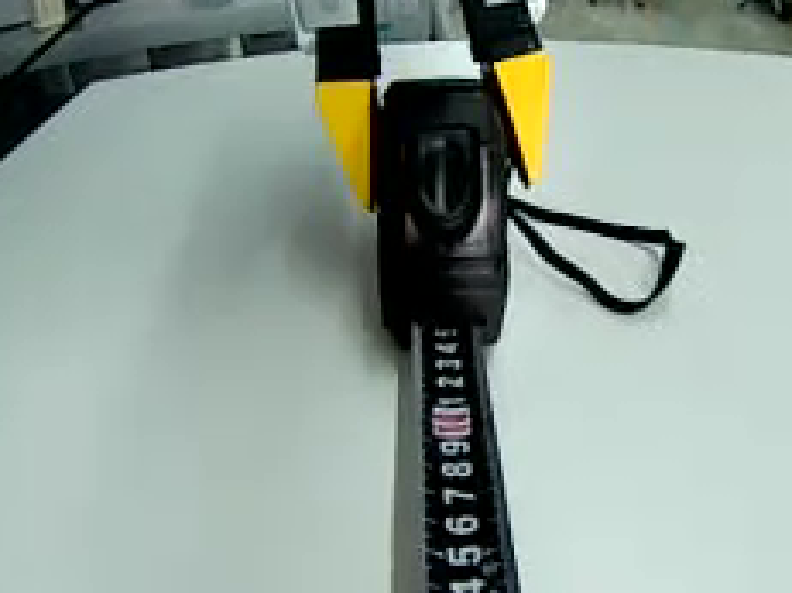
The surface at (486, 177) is seven centimetres above the table.
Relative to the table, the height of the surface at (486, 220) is five centimetres.
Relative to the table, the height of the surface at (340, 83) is nine centimetres.
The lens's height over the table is sixteen centimetres.
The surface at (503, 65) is nine centimetres above the table.
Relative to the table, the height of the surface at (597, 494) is zero centimetres.
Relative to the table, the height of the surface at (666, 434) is zero centimetres.
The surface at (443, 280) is four centimetres above the table.
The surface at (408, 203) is six centimetres above the table.
